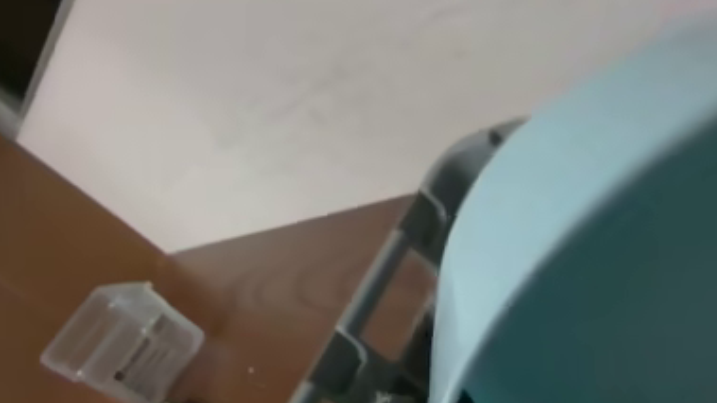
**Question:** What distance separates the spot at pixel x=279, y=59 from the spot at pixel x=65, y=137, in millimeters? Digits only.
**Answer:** 651

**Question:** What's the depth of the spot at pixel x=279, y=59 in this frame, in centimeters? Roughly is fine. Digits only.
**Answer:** 55

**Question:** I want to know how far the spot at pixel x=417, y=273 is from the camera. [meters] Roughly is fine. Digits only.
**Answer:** 0.35

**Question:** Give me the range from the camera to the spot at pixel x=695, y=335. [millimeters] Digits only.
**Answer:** 130

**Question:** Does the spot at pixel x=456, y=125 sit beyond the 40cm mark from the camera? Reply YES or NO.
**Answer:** YES

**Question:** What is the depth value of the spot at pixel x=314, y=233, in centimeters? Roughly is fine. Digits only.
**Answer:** 75

